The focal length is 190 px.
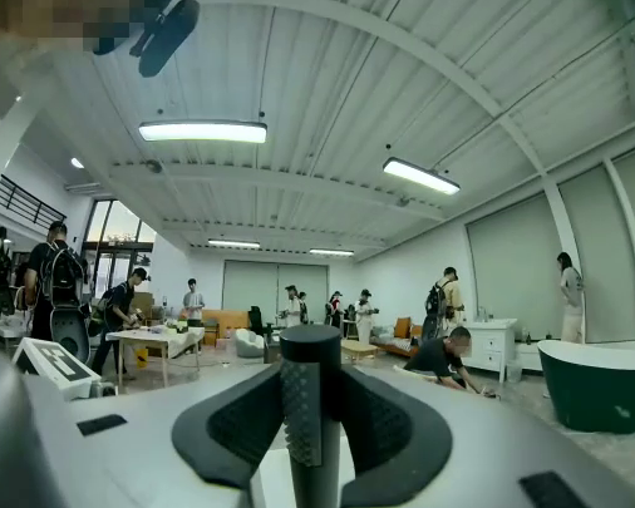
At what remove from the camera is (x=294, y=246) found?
4.972m

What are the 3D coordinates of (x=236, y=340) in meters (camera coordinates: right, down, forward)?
(-1.792, 1.899, 3.728)

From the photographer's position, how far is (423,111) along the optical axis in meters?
1.521

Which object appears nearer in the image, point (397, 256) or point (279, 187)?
point (279, 187)

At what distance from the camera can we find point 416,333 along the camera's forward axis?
12.013 ft

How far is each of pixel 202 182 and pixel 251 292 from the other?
10.384 feet

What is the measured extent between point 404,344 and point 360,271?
2.828 metres

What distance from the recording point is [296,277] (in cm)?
505.0

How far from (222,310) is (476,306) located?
5.866 metres

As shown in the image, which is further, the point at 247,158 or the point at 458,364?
the point at 247,158

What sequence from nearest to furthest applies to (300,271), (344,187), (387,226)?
(344,187) → (387,226) → (300,271)

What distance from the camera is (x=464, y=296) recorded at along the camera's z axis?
2945 mm

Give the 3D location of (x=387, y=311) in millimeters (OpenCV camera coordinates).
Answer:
(1947, 1585, 4956)

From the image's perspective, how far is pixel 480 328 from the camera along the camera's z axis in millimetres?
2166

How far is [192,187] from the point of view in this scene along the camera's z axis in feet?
8.633

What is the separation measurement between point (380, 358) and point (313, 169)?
12.686 ft

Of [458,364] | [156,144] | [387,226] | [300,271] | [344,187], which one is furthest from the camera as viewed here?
[300,271]

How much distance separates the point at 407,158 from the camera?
2.207 m

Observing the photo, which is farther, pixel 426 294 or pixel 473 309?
pixel 426 294

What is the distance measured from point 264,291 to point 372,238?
325.1 centimetres

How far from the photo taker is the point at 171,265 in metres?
4.405

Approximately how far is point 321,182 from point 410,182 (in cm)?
135.6

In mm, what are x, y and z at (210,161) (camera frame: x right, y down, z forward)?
(-1371, -1224, 2146)
